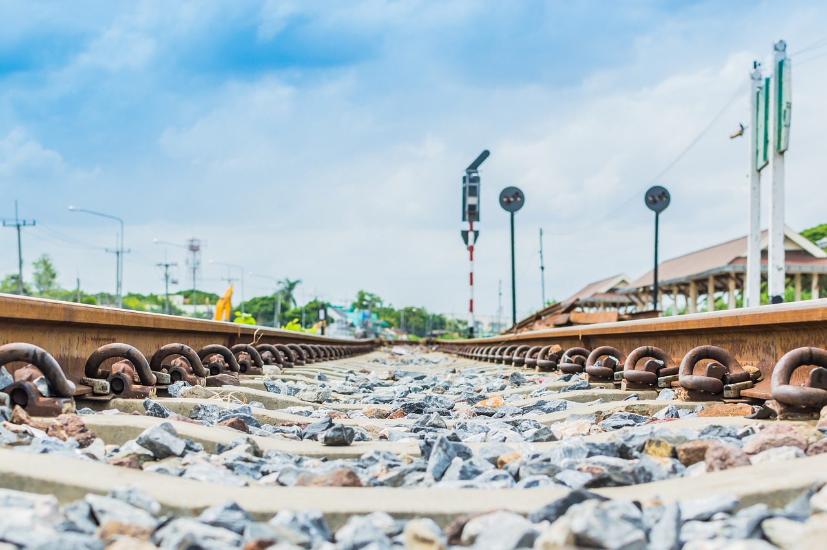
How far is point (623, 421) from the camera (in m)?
2.951
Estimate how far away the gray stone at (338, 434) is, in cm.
257.4
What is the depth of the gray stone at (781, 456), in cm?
198.5
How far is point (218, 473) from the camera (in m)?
1.956
